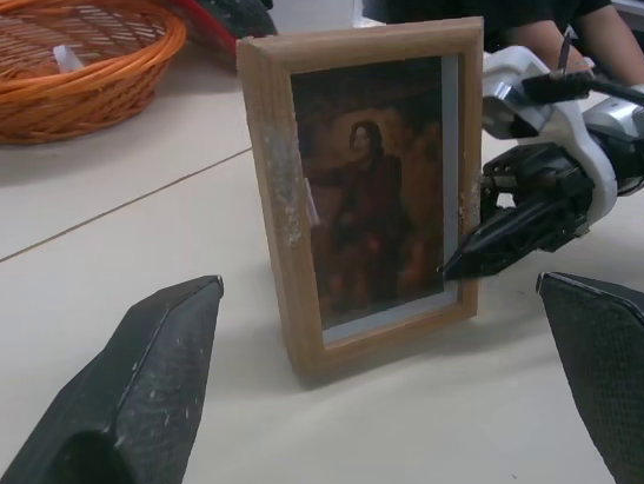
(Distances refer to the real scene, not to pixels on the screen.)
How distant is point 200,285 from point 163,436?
30 millimetres

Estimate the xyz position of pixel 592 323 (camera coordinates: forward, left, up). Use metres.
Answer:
(0.080, -0.047, -0.014)

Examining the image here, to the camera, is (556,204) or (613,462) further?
(556,204)

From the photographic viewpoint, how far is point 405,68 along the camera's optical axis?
0.209m

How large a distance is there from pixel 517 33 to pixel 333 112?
2.890ft

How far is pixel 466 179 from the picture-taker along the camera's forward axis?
240mm

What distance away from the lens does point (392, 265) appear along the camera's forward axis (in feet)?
0.794

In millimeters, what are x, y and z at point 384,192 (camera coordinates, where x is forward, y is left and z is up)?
(231, -31, 24)

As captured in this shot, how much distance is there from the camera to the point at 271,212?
0.706ft

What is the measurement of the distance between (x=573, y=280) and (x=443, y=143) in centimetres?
15.6

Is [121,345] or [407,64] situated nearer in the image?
[121,345]

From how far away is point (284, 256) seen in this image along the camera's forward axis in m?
0.220

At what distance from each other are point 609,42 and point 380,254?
0.949 metres

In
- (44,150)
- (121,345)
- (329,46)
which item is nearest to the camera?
(121,345)

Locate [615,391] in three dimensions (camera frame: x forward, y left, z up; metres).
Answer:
(0.074, -0.048, -0.025)

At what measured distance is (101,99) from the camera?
0.398 metres

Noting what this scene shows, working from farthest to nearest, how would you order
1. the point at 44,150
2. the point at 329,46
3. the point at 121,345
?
the point at 44,150
the point at 329,46
the point at 121,345

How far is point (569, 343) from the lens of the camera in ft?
0.289

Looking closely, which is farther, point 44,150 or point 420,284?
point 44,150

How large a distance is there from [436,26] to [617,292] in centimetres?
17.3

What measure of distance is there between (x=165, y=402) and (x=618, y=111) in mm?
296

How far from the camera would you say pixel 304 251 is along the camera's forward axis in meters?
0.221

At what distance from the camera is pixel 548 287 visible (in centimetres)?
9.4
